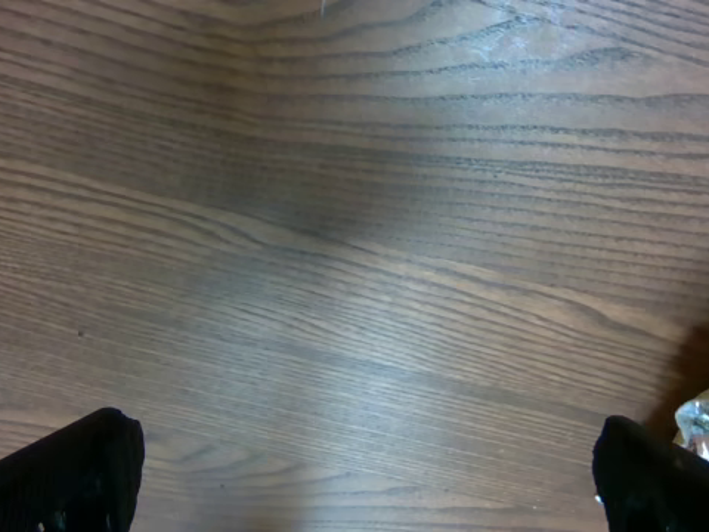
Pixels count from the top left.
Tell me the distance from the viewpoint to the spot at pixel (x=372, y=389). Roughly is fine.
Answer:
It's about 29 cm away.
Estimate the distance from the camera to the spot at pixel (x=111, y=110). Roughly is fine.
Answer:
Estimated at 23 cm.
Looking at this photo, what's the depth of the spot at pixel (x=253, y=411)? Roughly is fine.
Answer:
The depth is 30 cm.
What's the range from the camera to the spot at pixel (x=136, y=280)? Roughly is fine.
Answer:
Approximately 27 cm.
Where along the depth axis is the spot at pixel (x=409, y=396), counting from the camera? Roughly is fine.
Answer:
I'd estimate 29 cm.
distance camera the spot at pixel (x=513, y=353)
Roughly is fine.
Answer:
I'd estimate 28 cm.
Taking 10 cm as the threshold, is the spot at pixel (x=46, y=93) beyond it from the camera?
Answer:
Yes.
